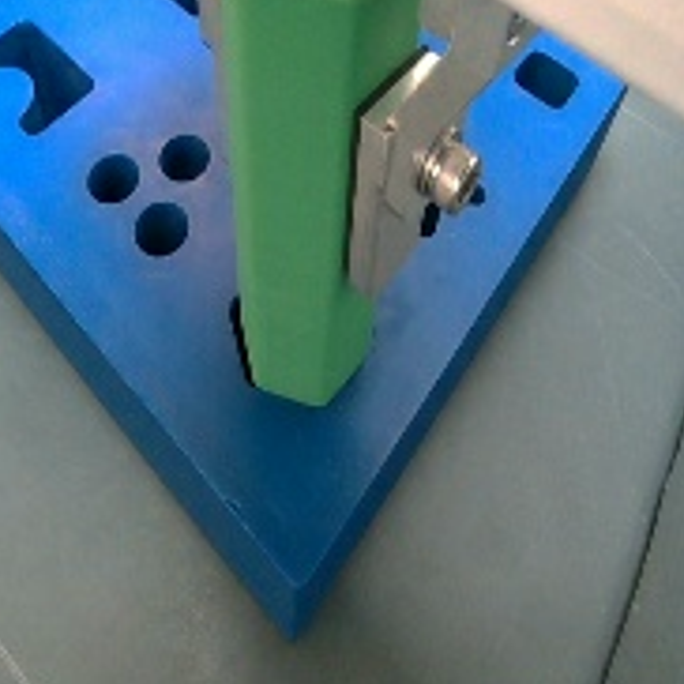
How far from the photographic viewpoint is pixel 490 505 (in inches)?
8.82

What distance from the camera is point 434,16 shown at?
0.11 meters

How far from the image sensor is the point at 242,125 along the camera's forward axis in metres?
0.12

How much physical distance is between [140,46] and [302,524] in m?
0.17

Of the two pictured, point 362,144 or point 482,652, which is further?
point 482,652

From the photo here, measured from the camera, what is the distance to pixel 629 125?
0.32m

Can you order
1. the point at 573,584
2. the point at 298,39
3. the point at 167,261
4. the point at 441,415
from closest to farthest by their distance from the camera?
the point at 298,39 < the point at 167,261 < the point at 573,584 < the point at 441,415

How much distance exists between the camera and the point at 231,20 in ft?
0.35

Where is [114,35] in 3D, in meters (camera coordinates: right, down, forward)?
(-0.096, -0.097, 0.235)

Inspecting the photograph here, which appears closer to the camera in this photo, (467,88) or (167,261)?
(467,88)

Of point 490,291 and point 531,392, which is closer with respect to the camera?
point 490,291

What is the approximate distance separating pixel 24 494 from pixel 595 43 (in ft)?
0.69

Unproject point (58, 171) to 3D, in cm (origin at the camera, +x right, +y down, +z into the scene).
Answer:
(-10.3, -4.7, 20.2)

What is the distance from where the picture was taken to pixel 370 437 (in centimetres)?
17.5

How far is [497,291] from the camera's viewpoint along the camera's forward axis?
8.37 inches

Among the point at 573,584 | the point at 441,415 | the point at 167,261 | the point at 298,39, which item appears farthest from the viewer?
the point at 441,415

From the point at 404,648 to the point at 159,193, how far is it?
144 mm

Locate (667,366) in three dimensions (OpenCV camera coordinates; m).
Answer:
(0.135, 0.007, 0.258)

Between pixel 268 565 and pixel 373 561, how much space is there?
2.32 inches

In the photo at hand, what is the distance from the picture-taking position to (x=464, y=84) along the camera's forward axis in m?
0.11

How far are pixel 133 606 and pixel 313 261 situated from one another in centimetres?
11.8

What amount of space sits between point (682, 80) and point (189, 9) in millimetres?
250

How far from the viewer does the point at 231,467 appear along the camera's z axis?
166mm
